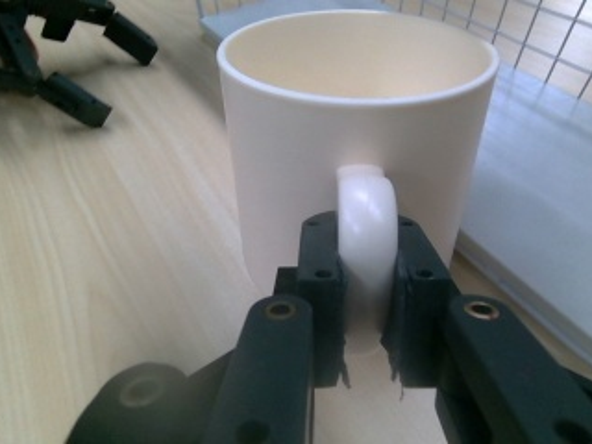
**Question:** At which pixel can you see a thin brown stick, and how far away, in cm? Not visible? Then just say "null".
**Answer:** null

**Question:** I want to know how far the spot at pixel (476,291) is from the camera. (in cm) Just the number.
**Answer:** 19.0

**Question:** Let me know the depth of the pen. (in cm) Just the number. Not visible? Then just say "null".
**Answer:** null

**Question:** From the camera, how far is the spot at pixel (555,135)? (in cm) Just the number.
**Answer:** 24.2

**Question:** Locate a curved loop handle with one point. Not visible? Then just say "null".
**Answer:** (363,230)

